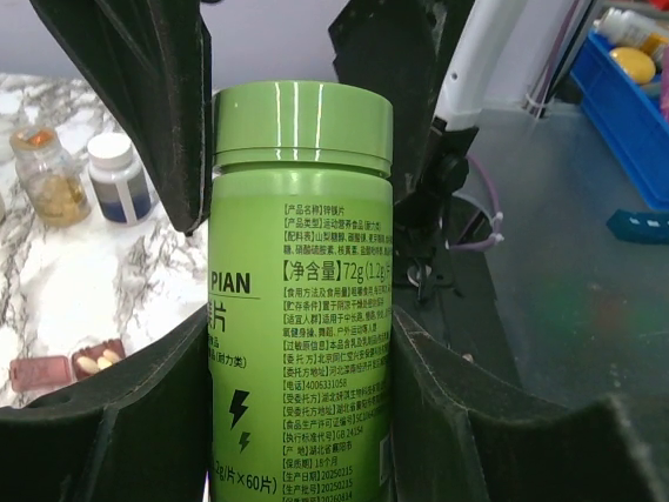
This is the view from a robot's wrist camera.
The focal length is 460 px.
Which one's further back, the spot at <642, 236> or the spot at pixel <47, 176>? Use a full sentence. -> Measured from the camera, the farther of the spot at <642, 236> and the spot at pixel <47, 176> is the spot at <642, 236>.
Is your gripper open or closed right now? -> The gripper is partly open, with its fingers spread around an object.
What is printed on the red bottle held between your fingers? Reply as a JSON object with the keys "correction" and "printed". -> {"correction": "The bottle between the fingers is green, not red.", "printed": "Mostly Chinese product text, with the letters PIAN and lightning bolt symbols"}
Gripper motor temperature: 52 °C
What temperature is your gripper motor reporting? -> 52 °C
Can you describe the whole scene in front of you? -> A green bottle with a green lid and dark Chinese text stands upright in the middle of the view, with black gripper fingers around it. To the left, a marbled white surface holds a clear jar with yellowish contents, a white-capped bottle with a dark blue label, and small reddish containers. To the right is a grey surface with a blue bin holding several items, and part of a white and black mechanism is visible behind the bottle.
